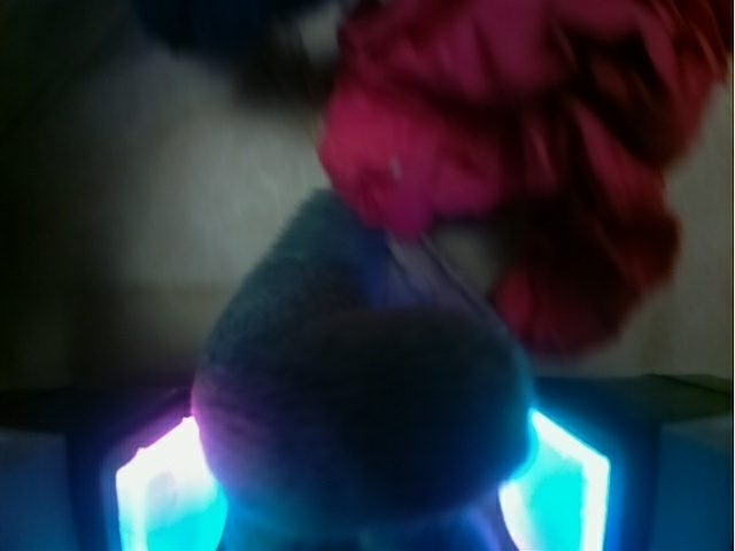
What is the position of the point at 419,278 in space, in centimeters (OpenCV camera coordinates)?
(1.3, -0.1, 7.1)

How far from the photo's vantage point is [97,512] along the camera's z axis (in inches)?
1.73

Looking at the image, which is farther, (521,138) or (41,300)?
(41,300)

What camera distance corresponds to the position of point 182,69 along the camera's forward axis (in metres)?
0.069

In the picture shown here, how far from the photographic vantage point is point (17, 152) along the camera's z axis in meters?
0.068

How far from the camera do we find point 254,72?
0.070 m

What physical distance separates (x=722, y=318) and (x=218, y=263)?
0.398 ft

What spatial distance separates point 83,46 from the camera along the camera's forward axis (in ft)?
0.219

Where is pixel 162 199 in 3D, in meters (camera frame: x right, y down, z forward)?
(-0.036, -0.016, 0.072)

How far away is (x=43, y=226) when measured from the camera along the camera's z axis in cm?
7.1

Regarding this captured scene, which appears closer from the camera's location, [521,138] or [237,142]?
[521,138]

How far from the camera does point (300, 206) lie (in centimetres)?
7.3

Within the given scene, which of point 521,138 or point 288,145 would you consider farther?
point 288,145

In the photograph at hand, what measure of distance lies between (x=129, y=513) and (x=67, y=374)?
40 mm

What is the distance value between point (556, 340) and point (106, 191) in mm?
86

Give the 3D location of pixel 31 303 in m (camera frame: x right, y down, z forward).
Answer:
(-0.065, 0.005, 0.073)

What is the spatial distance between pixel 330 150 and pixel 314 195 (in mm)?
16

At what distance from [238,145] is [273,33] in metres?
0.022

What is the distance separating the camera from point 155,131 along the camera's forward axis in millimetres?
70

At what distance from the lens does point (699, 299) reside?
0.279 feet
